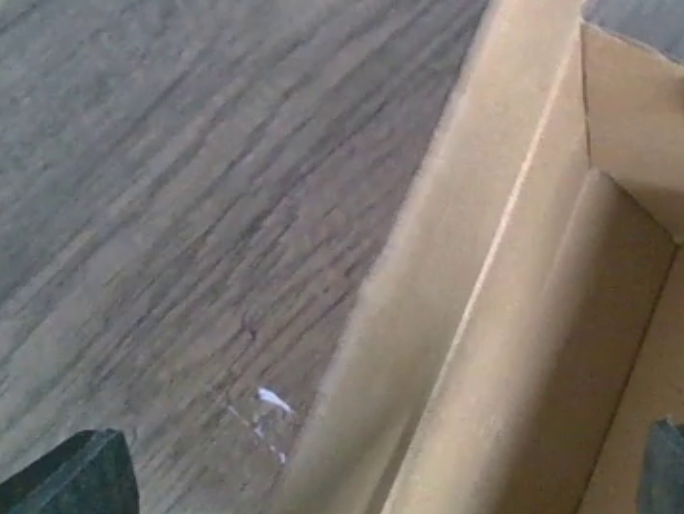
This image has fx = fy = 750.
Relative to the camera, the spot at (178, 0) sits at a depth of 23.7 centimetres.
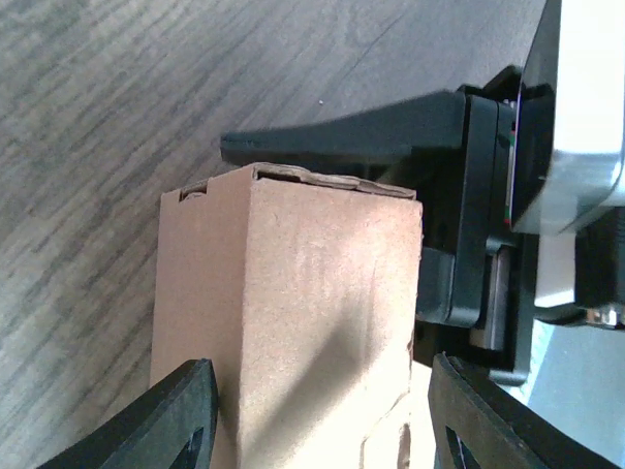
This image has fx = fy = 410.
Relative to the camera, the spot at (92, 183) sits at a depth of 15.0 centimetres.
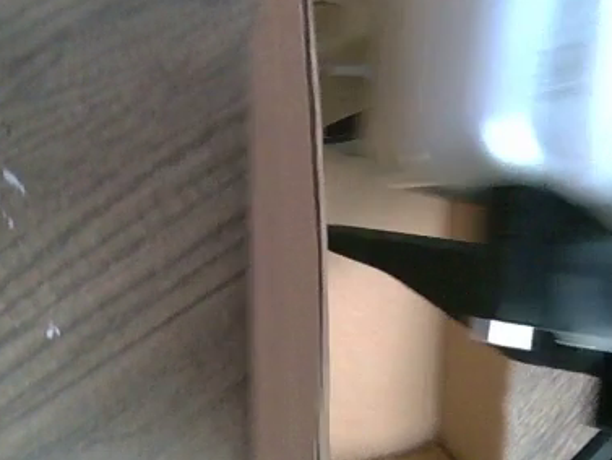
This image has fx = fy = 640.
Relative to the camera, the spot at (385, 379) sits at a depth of 29.6 centimetres.
